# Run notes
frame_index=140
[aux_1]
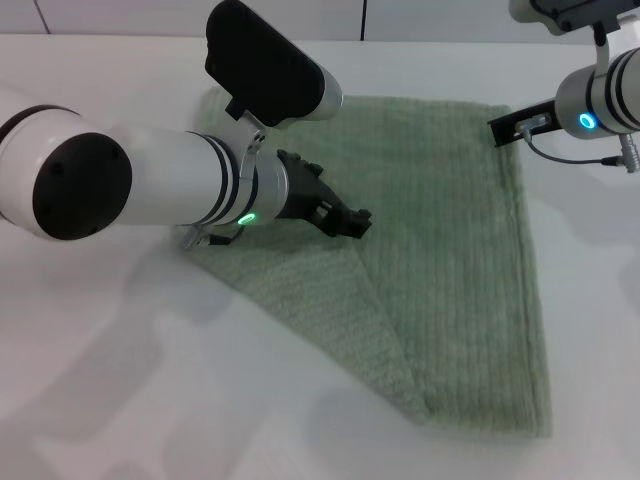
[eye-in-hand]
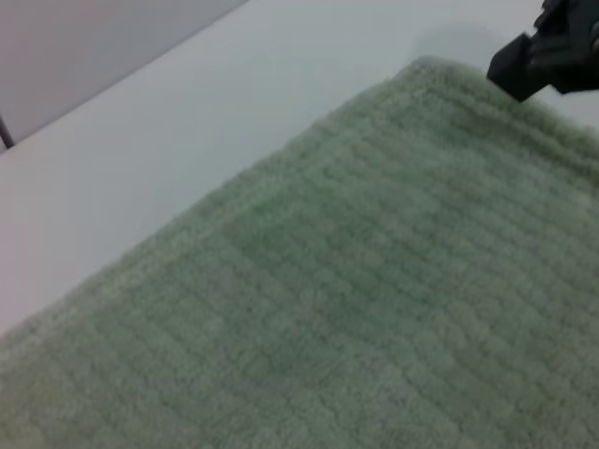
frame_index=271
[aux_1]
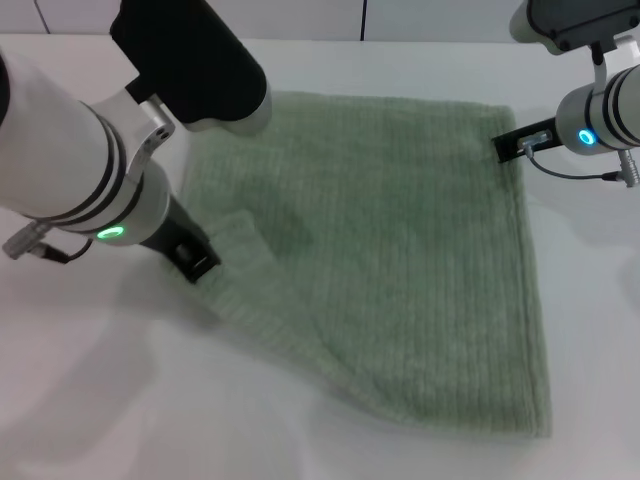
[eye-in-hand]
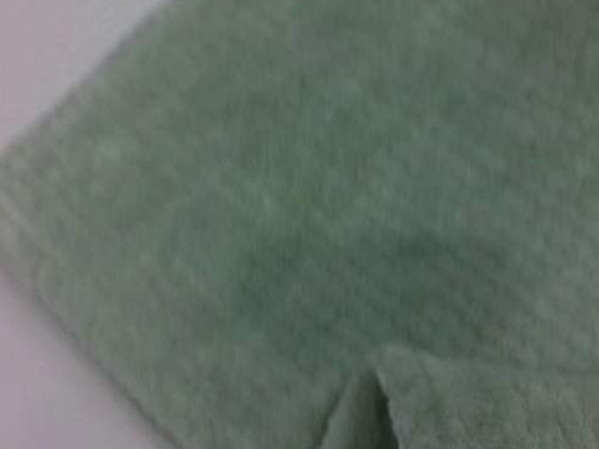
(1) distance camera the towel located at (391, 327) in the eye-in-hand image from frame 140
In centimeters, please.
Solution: 27.9 centimetres
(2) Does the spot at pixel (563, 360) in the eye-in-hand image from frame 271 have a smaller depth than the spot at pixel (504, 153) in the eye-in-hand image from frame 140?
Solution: Yep
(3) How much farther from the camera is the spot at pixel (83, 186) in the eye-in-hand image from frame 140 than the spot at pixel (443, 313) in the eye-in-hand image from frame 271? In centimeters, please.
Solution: 5.8 centimetres
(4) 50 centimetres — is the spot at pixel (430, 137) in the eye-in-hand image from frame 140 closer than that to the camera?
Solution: Yep
